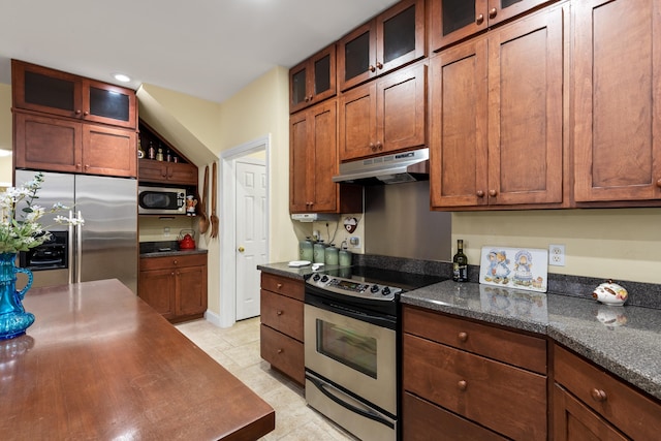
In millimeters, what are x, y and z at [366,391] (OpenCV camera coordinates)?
(211, 1017, 1864)

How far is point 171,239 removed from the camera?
173 inches

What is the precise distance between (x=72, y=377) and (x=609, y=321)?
1.92 meters

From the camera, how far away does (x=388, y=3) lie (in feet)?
7.04

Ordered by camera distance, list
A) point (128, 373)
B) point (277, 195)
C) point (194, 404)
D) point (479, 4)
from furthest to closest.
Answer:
1. point (277, 195)
2. point (479, 4)
3. point (128, 373)
4. point (194, 404)

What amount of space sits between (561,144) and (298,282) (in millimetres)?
1801

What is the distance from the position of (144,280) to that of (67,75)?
7.36ft

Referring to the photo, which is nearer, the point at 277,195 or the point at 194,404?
the point at 194,404

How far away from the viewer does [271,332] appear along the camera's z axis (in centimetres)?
269

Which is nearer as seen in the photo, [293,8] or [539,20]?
[539,20]

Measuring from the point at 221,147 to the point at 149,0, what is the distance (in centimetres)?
190

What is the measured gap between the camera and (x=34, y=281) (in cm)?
286

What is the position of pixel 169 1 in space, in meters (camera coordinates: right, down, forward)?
(-1.06, -1.45, 2.07)

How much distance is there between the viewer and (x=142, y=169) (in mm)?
3816

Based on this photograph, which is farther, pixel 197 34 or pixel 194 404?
pixel 197 34

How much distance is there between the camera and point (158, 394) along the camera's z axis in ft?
2.69

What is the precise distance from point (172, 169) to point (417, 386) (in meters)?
3.82

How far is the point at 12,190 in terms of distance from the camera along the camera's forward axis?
49.5 inches

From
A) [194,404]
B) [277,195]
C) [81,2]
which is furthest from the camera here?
[277,195]

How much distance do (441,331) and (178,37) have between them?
2832 mm

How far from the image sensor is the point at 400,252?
244cm

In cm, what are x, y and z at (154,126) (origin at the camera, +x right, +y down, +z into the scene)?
(-225, -120, 402)

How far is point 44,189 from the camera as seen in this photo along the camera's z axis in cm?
293
